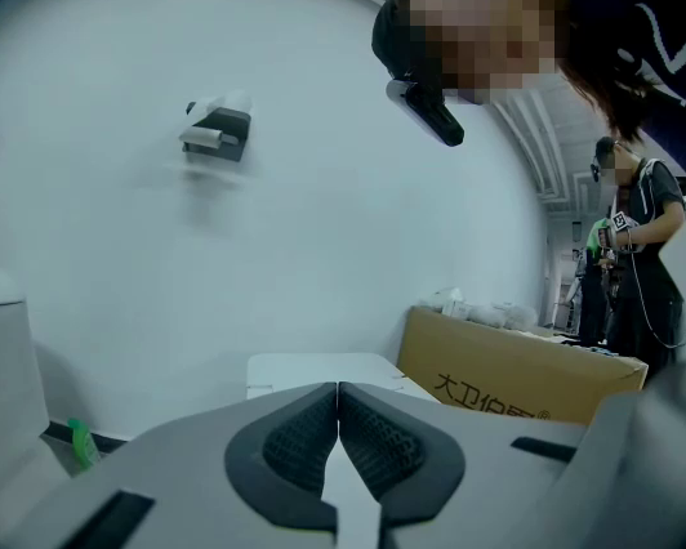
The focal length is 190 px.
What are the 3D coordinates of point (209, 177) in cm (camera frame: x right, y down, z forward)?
(-38.0, -28.6, 46.8)

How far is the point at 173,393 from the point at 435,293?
1.131 meters

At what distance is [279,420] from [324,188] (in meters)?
0.660

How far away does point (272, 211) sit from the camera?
1.830ft

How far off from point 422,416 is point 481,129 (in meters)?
1.843

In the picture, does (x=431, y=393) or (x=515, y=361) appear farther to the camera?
(x=431, y=393)

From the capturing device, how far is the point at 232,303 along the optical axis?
520 mm

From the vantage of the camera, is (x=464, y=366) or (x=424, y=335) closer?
(x=464, y=366)

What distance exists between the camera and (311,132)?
1.925 ft

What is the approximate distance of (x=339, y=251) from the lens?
26.16 inches

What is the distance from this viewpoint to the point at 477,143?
1066 millimetres

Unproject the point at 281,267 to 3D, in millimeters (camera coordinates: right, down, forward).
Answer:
(-187, -23, 580)

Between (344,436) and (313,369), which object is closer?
(344,436)

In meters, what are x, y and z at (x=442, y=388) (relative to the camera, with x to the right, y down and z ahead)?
(0.375, 0.420, 0.612)

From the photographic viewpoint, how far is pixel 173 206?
42.9 centimetres

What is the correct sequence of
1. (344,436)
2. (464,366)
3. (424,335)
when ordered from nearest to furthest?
(344,436)
(464,366)
(424,335)

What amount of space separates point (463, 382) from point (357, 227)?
2.156 ft

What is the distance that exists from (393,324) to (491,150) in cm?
155.6

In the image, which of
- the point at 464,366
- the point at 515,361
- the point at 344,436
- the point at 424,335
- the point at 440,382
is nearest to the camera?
the point at 344,436

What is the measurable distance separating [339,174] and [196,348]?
727 millimetres

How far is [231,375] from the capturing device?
1.707ft

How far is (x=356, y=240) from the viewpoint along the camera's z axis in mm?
690

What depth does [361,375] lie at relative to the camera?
0.448 meters
